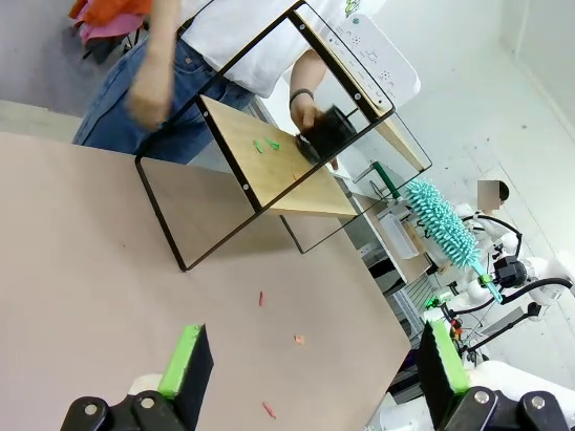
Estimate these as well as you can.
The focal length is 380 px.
So which is further, point (354, 347) or point (164, 368)?
point (354, 347)

So which is further, point (534, 141) or point (269, 130)?
point (534, 141)

So which is further, point (21, 244) or point (267, 163)?
point (267, 163)

what is distance of point (371, 381) to the camera
78.7 cm

Please estimate how far point (267, 163) lies from point (534, 141).
315.0 cm

